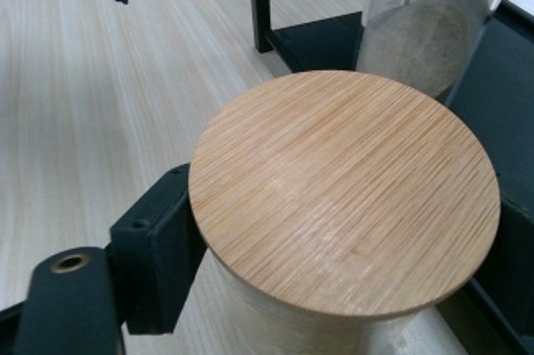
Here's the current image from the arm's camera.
Could you tell me the width of the round bamboo lid? Answer in centimeters.
Answer:
6.3 centimeters or so.
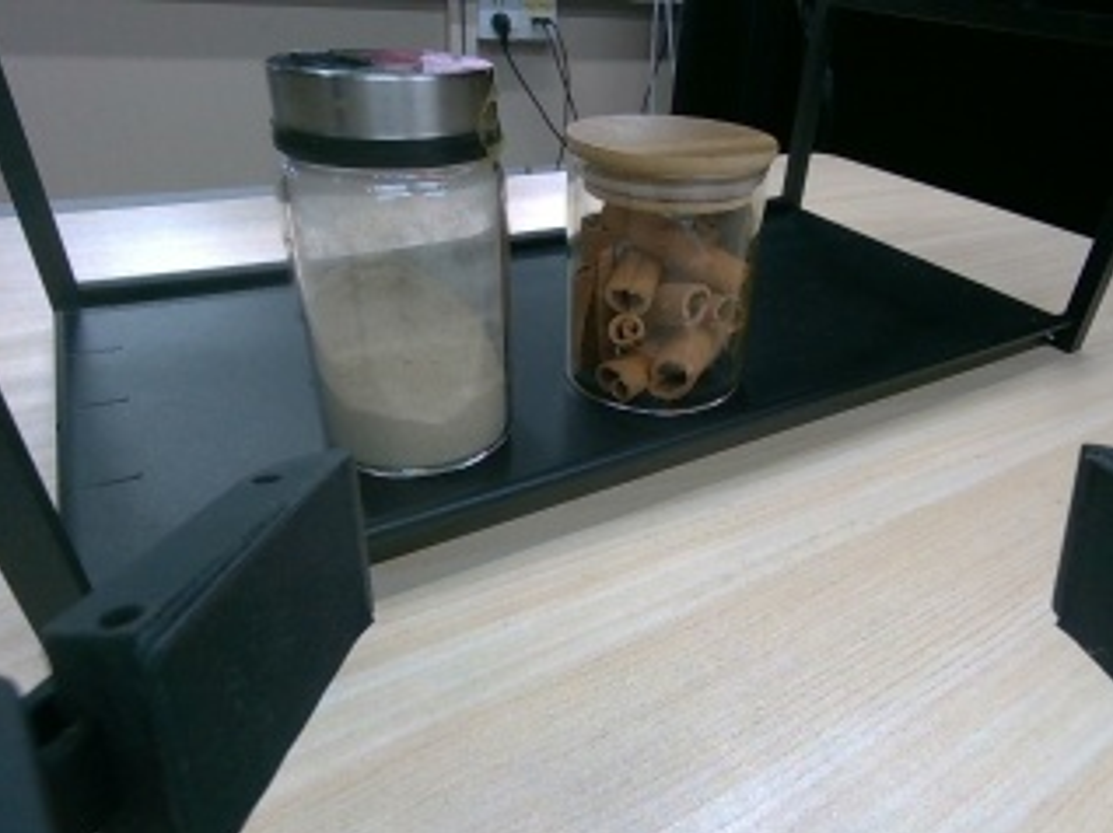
Could you tell me the width of the cinnamon jar at (663, 264)? Answer in centimeters.
Answer:
7.3 centimeters or so.
